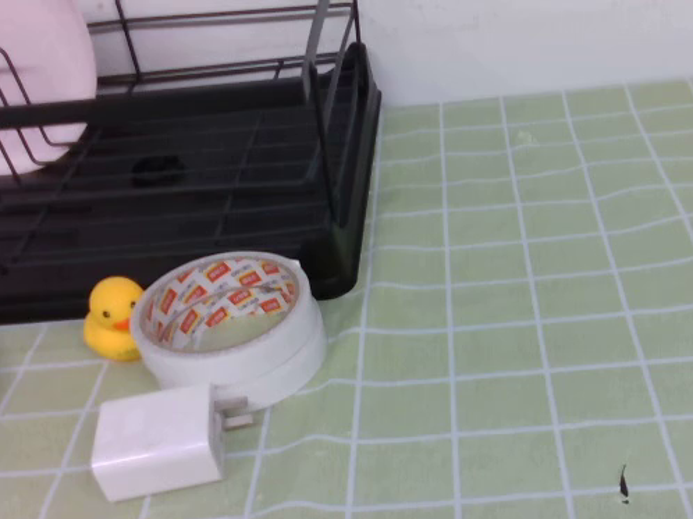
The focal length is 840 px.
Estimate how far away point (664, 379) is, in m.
0.420
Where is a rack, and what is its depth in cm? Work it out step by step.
Pixel: (219, 163)
Endpoints: (54, 161), (370, 161)
Apparent span = 370 - 54 = 316 px
Real span: about 22.4 cm
Depth = focal length * real span / apparent span = 840 * 22.4 / 316 = 59.5 cm
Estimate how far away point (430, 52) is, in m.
0.676
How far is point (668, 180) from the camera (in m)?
0.545
